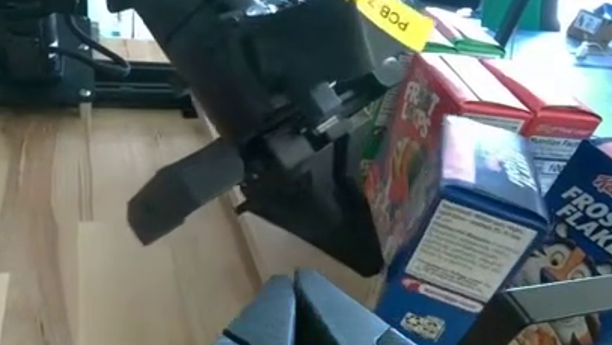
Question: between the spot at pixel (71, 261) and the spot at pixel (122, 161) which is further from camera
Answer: the spot at pixel (122, 161)

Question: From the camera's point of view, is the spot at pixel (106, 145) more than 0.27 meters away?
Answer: yes

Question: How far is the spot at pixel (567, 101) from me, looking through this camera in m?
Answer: 0.299 meters

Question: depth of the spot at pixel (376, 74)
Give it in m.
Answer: 0.287 meters

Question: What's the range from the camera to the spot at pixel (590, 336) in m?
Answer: 0.266 meters

